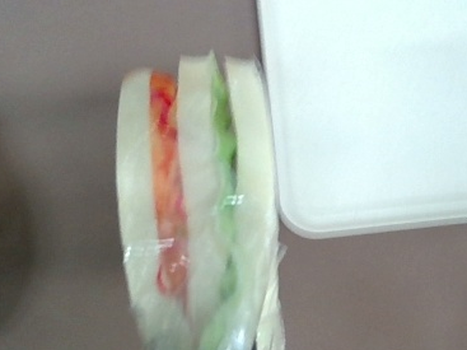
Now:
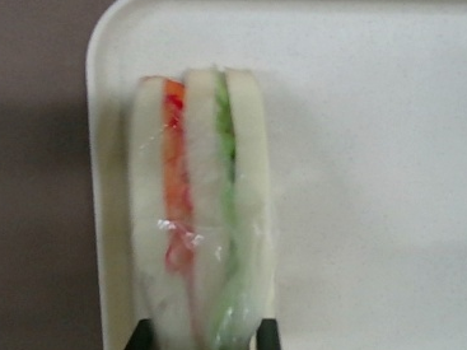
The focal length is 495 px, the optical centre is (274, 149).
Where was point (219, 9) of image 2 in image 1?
out of view
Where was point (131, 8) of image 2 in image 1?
out of view
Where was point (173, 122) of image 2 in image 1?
moved
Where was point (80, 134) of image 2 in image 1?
out of view
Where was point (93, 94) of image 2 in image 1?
out of view
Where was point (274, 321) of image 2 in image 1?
on the gripper
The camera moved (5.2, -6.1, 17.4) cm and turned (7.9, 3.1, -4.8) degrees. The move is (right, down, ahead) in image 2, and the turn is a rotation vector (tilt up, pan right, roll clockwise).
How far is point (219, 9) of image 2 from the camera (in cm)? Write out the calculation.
In image 1: out of view, so can't triangulate
Depth by eye ~ 21.0 cm
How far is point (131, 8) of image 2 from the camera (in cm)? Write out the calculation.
In image 1: out of view, so can't triangulate
Depth by eye ~ 20.7 cm
